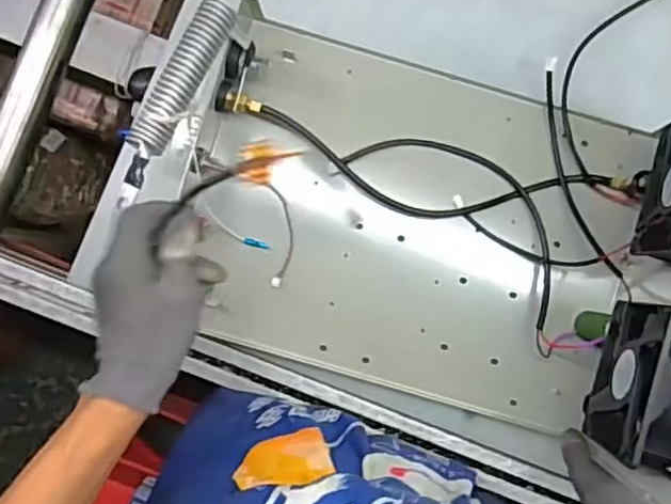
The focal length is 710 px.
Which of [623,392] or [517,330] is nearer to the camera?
[623,392]

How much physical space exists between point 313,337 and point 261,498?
1.067 ft

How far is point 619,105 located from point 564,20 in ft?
0.378

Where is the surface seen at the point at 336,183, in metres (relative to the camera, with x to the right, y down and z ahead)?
(0.002, -0.071, 0.729)

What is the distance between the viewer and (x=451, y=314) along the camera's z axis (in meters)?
0.725

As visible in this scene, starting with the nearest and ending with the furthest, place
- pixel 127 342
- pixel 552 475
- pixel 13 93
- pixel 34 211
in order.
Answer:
pixel 127 342
pixel 552 475
pixel 13 93
pixel 34 211

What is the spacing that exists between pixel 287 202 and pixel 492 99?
23.8 cm

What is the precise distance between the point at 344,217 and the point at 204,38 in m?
0.225

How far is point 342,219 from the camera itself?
0.729 meters

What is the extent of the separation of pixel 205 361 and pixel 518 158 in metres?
0.391

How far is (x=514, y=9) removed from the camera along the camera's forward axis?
2.411 ft

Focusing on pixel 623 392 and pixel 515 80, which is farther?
pixel 515 80

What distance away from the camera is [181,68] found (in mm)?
598

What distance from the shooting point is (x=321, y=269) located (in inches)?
28.80

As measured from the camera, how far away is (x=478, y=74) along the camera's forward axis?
72.8cm

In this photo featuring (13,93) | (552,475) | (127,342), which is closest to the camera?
(127,342)

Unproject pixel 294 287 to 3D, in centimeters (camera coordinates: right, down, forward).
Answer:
(-4.1, 3.7, 73.1)

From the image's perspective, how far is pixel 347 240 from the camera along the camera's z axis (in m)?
0.730

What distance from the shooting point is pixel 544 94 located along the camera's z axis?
2.319ft

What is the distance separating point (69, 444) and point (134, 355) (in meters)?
0.067

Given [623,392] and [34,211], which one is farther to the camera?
[34,211]

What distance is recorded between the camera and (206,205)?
71.6 cm

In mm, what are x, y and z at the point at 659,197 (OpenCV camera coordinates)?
(273, -46, 575)
